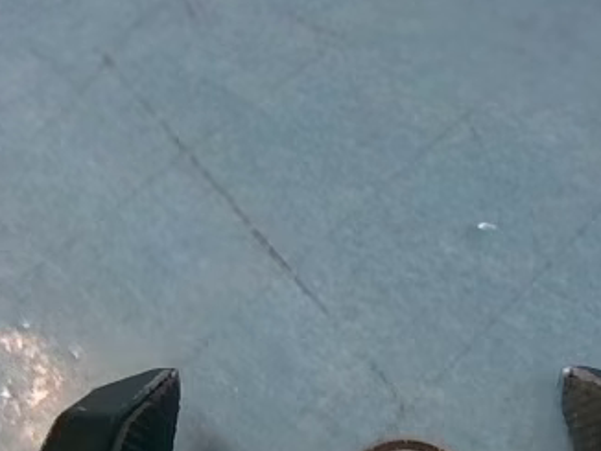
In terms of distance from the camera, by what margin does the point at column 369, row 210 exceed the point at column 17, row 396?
By about 2.1 cm.
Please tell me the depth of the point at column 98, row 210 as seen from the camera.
14.7 cm from the camera.
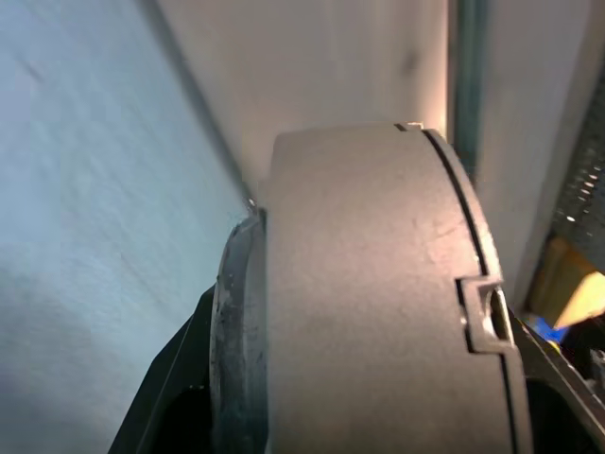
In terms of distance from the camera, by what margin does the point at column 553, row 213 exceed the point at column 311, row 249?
By about 75.8 cm.
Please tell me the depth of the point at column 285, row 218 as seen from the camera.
6.5 cm from the camera.
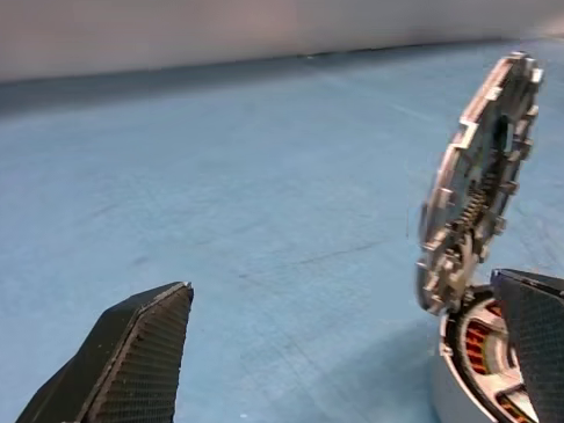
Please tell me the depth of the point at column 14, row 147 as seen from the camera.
35.4 cm from the camera.
